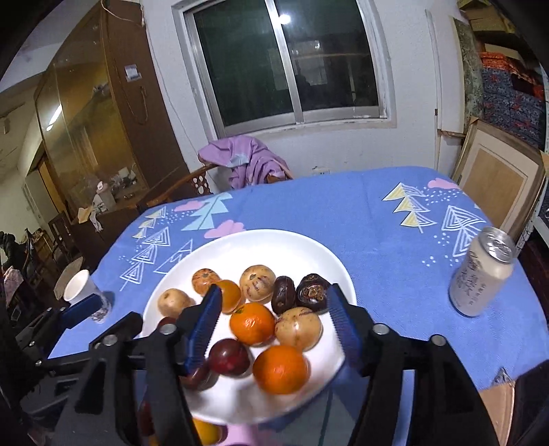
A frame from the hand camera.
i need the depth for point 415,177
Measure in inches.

15.0 in

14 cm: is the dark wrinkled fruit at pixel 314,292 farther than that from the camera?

yes

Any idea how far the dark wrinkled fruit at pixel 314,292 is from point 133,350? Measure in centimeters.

17.9 cm

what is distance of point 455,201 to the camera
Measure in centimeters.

29.1 cm

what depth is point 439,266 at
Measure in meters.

0.220 m

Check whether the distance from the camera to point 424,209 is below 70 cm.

yes

